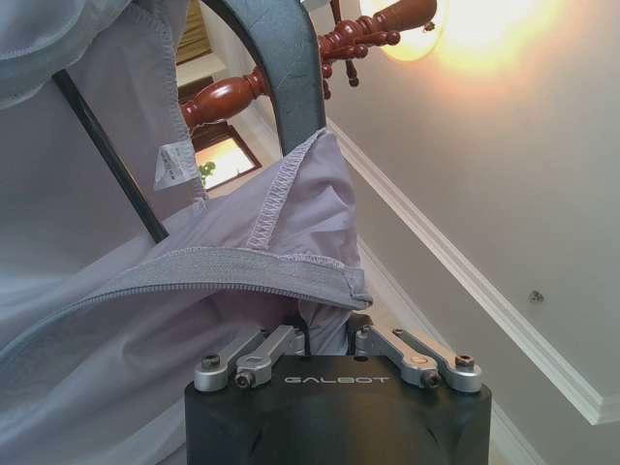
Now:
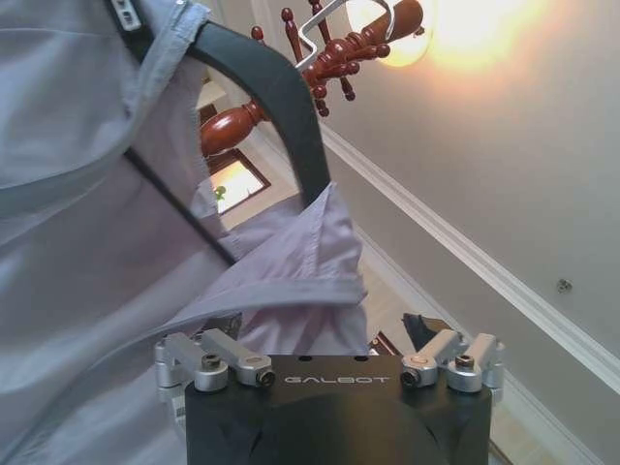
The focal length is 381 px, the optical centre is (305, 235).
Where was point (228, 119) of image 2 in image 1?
[226, 88]
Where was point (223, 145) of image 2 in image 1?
[219, 114]
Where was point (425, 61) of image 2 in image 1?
[432, 58]
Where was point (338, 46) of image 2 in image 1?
[348, 28]
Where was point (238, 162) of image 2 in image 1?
[231, 139]
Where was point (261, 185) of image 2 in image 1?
[251, 165]
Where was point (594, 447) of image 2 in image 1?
[543, 452]
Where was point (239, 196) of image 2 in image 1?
[228, 174]
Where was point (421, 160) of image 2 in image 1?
[415, 158]
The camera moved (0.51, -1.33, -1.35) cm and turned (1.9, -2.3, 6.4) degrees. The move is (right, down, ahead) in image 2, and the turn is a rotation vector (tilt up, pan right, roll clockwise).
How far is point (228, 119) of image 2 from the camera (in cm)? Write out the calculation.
Match in image 1: (226, 88)
Lens distortion: small
Corrected for the turn = (226, 88) rotated by (-1.9, 2.3, -6.4) degrees = (228, 112)
Disparity in y = 112 − 119 = -7 px, too small to triangulate
Depth by eye ≈ 86.2 cm
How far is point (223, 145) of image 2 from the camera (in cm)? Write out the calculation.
Match in image 1: (219, 114)
Lens distortion: small
Corrected for the turn = (219, 114) rotated by (-1.9, 2.3, -6.4) degrees = (224, 138)
Disparity in y = 138 − 145 = -7 px, too small to triangulate
Depth by eye ≈ 87.2 cm
